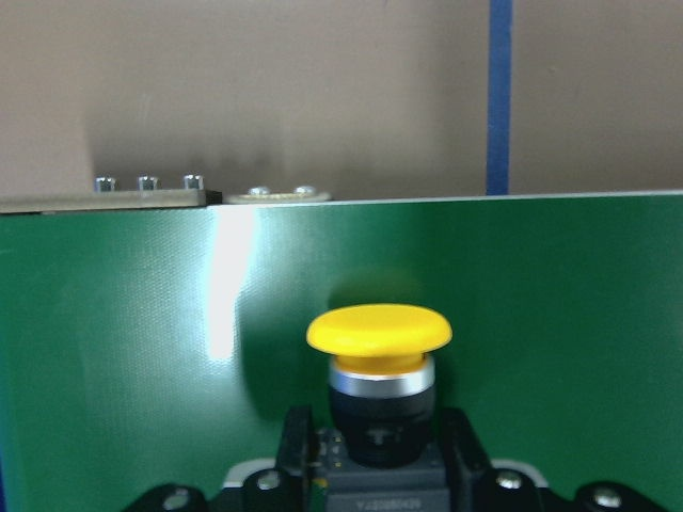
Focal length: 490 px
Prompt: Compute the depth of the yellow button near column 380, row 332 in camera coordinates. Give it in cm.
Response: 13.3cm.

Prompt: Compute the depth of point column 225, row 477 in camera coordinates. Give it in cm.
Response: 16.9cm.

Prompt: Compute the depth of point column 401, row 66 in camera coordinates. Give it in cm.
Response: 21.8cm.

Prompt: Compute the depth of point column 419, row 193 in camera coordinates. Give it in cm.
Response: 22.4cm.

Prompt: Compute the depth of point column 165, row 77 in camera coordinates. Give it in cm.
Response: 21.8cm.

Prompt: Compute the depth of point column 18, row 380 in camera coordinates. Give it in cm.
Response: 16.4cm.

